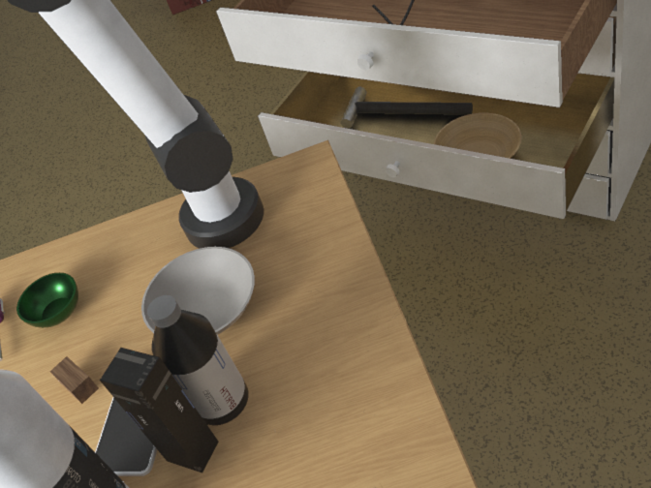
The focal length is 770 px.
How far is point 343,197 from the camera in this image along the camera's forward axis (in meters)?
1.041

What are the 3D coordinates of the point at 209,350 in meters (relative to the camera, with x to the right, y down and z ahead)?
(-0.116, 0.106, 0.772)

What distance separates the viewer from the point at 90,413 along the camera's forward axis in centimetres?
89.8

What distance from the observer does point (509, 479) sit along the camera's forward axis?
1361mm

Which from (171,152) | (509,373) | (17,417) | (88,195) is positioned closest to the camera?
(17,417)

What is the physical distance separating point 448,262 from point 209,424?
97.0cm

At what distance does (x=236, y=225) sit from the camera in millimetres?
1005

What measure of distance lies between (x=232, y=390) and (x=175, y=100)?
0.339m

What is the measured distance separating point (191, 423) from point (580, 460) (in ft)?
2.752

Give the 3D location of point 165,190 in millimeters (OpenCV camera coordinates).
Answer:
(-445, -149, 2133)

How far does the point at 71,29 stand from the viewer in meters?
0.784

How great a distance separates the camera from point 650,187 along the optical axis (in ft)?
5.657

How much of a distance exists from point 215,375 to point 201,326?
0.058 meters

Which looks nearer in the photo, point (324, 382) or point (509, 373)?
point (324, 382)

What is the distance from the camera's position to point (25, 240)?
2135mm

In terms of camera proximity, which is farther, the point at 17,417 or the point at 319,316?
the point at 319,316

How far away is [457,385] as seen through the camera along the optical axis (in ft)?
4.948
